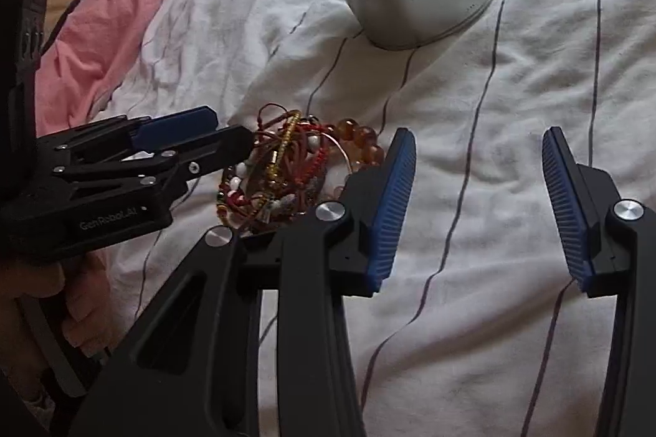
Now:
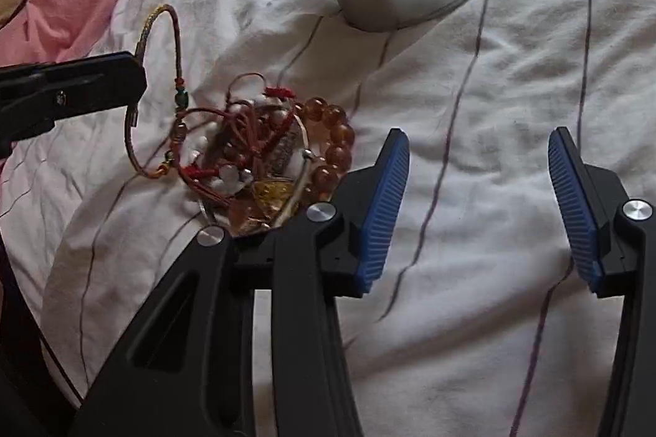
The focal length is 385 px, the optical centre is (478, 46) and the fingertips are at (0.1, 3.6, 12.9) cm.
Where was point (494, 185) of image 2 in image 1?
[512, 194]
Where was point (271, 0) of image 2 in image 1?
[296, 25]
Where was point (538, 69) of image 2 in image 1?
[551, 80]
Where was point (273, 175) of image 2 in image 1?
[310, 198]
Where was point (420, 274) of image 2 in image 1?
[445, 280]
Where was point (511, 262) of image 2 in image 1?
[526, 266]
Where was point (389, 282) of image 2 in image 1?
[418, 288]
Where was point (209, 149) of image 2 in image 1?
[251, 175]
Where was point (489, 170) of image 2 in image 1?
[508, 180]
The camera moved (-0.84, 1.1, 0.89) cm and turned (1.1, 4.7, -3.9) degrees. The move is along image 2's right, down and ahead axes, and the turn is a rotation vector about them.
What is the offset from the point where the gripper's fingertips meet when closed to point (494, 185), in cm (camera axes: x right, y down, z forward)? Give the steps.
Same point in image 1: (512, 194)
Lens distortion: small
Without the rotation = (512, 194) rotated by (-1.1, -4.7, 3.9) degrees = (470, 203)
Parallax in x = 470 - 494 = -24 px
Pixels from centre = 470 - 478 = -8 px
Depth = (focal length * move right - pixels from centre * move ahead) / parallax = (385 * (-0.84) - (-8) * 0.89) / (-24) = (-323.4 - (-7.12)) / (-24) = -316.28 / (-24) = 13.2 cm
Right of the camera ~ 0.6 cm
Down from the camera ~ 5.0 cm
Offset = (right, down, depth) - fingertips = (0.6, 5.0, 13.2) - (0.1, 3.6, 12.9) = (0.5, 1.4, 0.3) cm
If I closed now, would that point be between the fingertips? maybe
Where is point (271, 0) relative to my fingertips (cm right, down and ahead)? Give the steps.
Same point in image 1: (296, 25)
Lens distortion: too large to triangulate
Estimated depth ~ 23.8 cm
Right of the camera ~ -14.4 cm
Down from the camera ~ -3.2 cm
Offset = (right, down, depth) - fingertips = (-14.4, -3.2, 23.8) - (0.1, 3.6, 12.9) = (-14.5, -6.8, 10.9) cm
If I closed now, would that point be between the fingertips? no
